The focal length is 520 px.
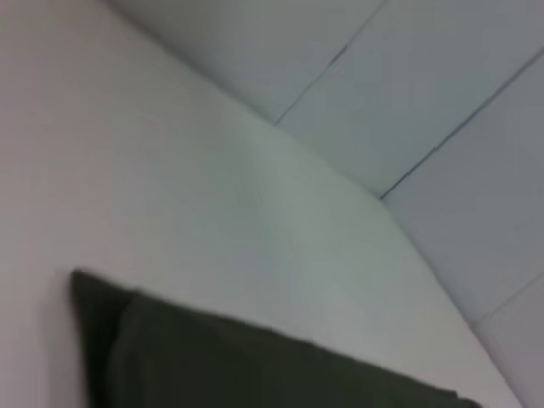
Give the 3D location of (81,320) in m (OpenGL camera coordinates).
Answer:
(-0.108, -0.067, -0.306)

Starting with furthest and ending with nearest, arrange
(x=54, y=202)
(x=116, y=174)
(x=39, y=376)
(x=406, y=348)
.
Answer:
(x=406, y=348) → (x=116, y=174) → (x=54, y=202) → (x=39, y=376)

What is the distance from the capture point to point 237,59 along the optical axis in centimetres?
91.0

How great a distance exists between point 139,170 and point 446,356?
1.725 feet

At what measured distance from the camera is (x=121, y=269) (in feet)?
1.213

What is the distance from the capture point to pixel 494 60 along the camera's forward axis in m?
1.039

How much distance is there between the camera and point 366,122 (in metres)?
1.062

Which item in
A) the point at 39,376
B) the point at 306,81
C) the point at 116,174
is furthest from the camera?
the point at 306,81

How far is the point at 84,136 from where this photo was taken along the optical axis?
47.1 cm

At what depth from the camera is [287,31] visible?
898 mm

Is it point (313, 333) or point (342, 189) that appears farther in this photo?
point (342, 189)

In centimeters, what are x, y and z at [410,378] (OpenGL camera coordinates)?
(16.3, -19.3, -58.8)

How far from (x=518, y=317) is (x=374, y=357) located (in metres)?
0.478

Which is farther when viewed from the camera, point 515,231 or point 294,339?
point 515,231

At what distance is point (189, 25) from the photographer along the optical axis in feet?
2.807

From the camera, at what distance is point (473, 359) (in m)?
0.849

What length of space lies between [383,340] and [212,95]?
487 millimetres

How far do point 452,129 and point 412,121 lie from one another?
10.1 cm

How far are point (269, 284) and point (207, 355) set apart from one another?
0.523 ft

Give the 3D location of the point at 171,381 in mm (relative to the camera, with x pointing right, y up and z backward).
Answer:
(-59, -108, -322)

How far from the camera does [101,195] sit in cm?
42.1

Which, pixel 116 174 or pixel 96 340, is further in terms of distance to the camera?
pixel 116 174

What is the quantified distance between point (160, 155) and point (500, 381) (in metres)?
0.687
